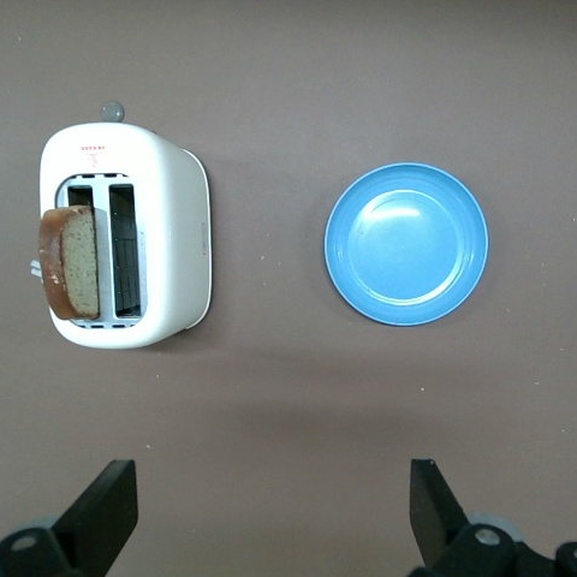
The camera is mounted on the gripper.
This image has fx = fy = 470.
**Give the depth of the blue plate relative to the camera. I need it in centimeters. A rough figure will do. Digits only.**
58

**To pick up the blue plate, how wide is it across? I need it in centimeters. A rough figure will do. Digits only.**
20

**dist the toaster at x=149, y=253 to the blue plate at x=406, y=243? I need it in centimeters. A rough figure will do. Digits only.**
31

